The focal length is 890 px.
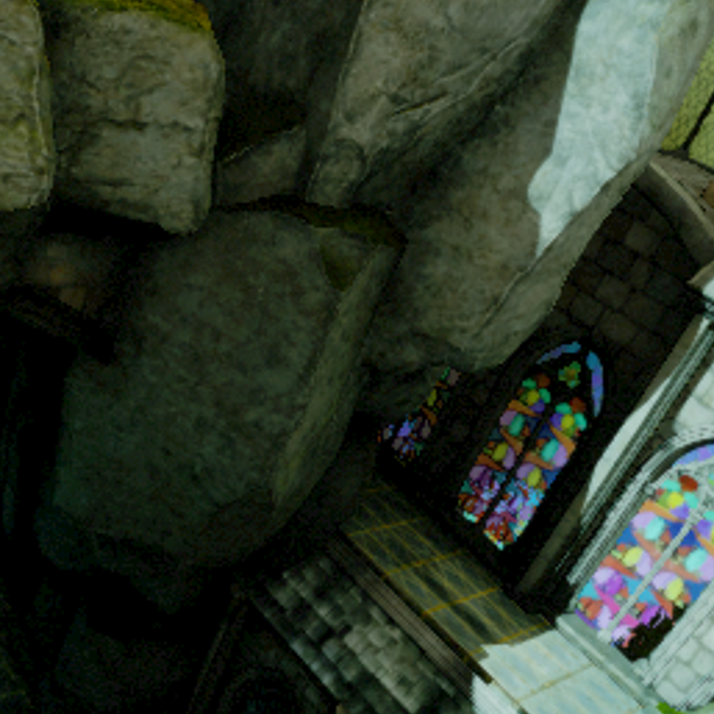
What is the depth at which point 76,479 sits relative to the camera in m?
14.1

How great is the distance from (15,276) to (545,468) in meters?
30.5

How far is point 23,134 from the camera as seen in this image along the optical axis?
8.79 m

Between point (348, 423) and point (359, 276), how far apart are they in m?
4.07

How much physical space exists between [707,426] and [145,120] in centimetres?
979

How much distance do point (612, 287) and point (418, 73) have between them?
6.10m

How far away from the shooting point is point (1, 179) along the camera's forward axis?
870cm

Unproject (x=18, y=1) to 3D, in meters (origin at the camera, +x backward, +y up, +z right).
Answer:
(-8.66, 3.19, -3.20)

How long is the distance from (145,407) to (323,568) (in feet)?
17.0

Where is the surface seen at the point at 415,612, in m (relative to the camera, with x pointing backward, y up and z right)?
(-15.30, -4.58, 0.98)

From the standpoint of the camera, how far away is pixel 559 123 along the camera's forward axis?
478 inches

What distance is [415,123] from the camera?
11957mm

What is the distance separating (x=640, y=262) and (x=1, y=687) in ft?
52.3

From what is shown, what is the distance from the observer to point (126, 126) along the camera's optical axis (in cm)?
1044

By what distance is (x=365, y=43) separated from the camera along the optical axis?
37.5 ft

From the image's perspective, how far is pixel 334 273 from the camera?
11944 mm

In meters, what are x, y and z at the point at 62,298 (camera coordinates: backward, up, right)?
(-11.79, 0.70, -3.97)

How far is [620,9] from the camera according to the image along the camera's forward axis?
11.8 metres
